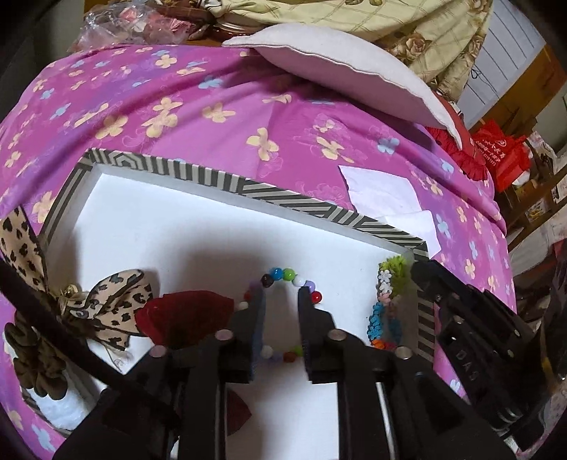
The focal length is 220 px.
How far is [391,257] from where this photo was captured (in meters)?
0.206

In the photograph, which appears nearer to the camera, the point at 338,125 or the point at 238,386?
the point at 238,386

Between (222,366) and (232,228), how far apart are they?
12.0cm

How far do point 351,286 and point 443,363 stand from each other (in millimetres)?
177

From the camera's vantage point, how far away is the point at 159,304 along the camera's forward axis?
4.51 inches

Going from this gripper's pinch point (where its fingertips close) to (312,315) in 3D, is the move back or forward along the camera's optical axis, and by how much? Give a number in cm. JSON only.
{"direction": "back", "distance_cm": 3.9}

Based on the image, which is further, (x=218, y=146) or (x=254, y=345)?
(x=218, y=146)

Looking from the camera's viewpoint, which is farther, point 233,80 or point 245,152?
point 233,80

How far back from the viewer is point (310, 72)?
24.2 centimetres

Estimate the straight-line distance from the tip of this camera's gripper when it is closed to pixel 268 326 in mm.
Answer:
36

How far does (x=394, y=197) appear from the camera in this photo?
25.4 cm

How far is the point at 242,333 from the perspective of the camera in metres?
0.079

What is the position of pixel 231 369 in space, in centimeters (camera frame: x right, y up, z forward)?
(-1.7, -4.4, 6.1)

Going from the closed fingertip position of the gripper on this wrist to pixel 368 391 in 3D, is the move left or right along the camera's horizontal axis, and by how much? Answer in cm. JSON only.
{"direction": "right", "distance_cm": 2.4}

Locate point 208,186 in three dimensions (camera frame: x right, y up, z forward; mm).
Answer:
(-59, 40, 159)

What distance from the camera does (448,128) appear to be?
0.846 feet

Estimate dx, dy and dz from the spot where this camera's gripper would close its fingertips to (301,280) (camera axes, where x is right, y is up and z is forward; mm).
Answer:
(14, 2, 35)

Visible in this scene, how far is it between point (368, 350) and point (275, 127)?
245 millimetres

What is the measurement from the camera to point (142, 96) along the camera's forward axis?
0.184 m

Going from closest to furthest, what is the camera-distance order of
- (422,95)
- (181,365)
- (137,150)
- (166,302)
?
(181,365)
(166,302)
(137,150)
(422,95)

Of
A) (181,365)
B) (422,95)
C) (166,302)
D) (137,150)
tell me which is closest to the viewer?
(181,365)

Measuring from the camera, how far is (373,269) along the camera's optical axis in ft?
0.639

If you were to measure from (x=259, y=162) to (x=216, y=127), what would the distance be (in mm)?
70

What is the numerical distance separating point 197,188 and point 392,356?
0.548ft

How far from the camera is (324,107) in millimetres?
275

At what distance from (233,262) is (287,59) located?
261 millimetres

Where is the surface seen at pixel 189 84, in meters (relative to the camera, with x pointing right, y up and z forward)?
(-0.131, 0.213, 0.227)
